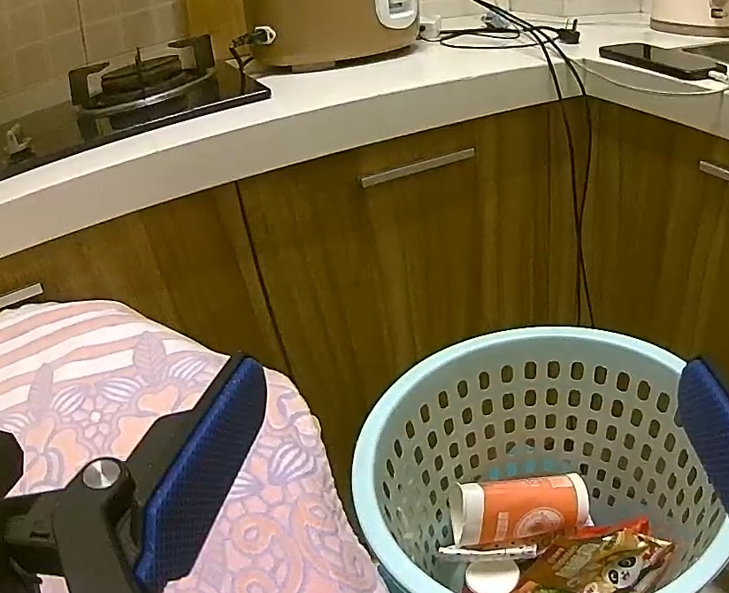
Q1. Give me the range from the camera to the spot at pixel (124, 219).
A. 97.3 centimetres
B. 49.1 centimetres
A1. B

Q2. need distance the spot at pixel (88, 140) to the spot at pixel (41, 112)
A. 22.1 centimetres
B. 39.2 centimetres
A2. B

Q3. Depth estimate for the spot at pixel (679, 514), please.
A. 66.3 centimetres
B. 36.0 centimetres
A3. B

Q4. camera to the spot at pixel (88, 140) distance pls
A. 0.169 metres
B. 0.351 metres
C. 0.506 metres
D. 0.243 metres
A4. C

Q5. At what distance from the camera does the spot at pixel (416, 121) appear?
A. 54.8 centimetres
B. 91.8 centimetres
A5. A

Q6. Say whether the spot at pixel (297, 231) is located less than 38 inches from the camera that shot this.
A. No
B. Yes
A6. B

